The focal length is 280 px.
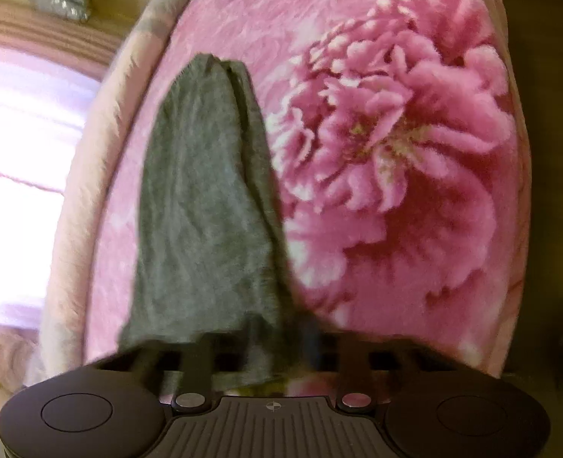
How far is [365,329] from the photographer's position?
13.0 centimetres

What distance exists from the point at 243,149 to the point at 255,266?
91 mm

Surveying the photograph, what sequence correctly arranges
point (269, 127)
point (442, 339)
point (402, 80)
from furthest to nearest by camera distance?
point (269, 127) > point (402, 80) > point (442, 339)

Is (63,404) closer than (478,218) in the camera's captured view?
Yes

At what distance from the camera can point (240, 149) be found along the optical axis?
20.3 centimetres

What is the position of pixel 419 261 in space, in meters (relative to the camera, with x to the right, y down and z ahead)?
(0.065, 0.014, 0.120)

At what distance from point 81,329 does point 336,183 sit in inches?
28.82

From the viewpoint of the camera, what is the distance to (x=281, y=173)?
191 mm

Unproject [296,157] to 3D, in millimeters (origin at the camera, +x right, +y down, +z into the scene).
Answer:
(11, -50, 193)

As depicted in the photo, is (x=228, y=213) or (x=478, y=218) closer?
(x=478, y=218)

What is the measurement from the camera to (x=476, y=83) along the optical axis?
0.112 m

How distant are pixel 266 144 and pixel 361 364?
17.2cm

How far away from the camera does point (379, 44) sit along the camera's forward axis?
0.162m

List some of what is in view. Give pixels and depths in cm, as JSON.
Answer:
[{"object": "blanket", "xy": [213, 27], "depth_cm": 42.3}, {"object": "grey garment", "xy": [201, 216], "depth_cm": 21.1}]

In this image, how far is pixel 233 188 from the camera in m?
0.189

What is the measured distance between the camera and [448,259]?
0.364ft

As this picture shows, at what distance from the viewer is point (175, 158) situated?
26.4 centimetres
